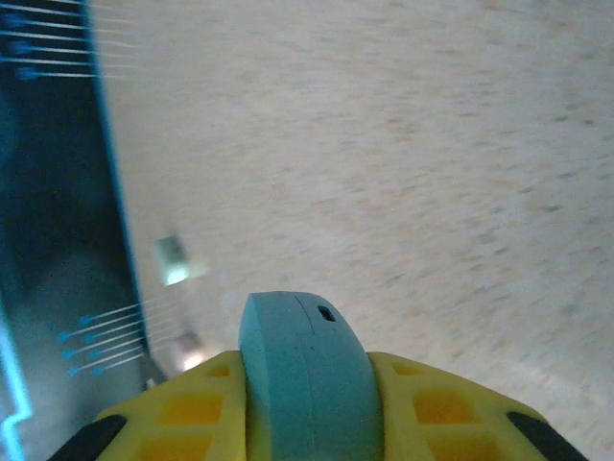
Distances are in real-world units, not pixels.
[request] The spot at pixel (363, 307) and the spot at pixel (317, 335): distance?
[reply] 15.2 centimeters
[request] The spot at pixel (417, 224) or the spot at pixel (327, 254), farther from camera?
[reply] the spot at pixel (327, 254)
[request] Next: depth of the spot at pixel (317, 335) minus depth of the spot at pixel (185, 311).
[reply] -41.3 centimeters
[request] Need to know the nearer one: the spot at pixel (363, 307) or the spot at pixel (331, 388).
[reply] the spot at pixel (331, 388)
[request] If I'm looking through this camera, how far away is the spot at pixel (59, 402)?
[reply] 69.1 centimeters
